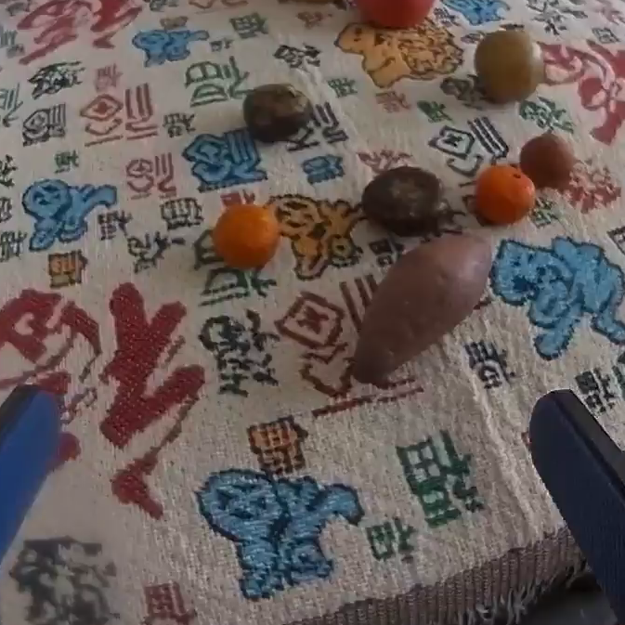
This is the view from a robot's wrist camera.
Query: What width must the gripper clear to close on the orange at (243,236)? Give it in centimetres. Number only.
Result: 3.2
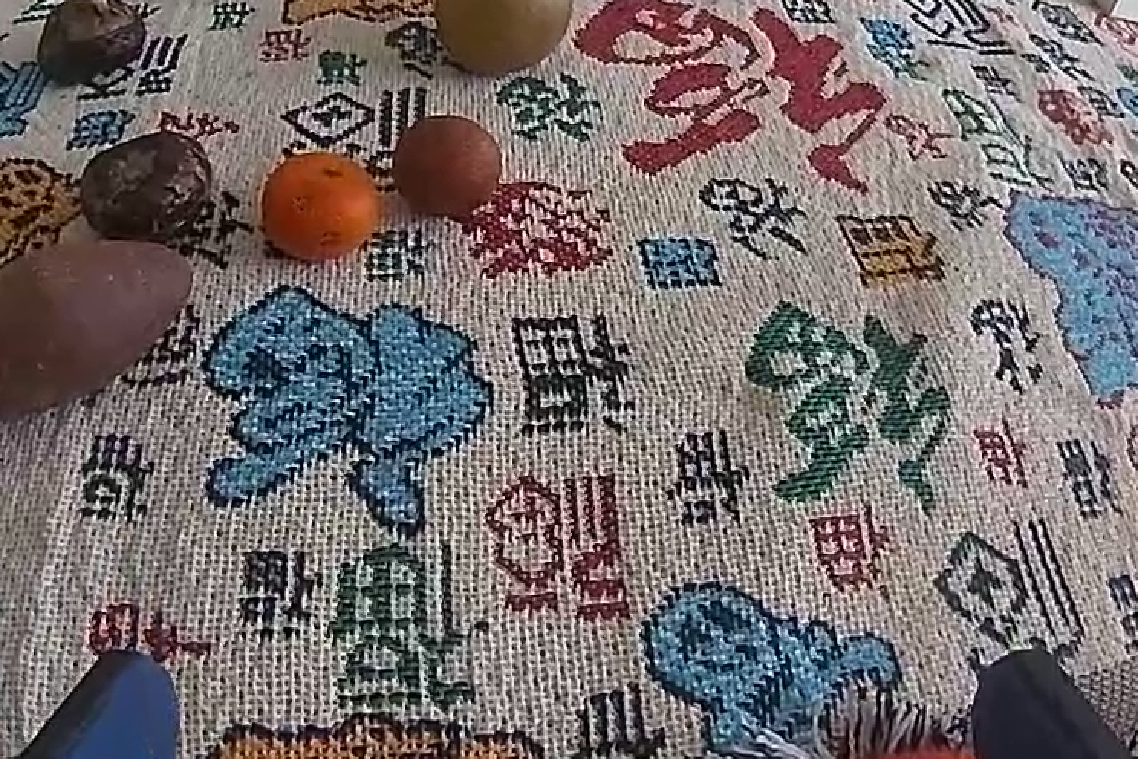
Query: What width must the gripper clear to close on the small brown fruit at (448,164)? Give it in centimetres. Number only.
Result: 3.1
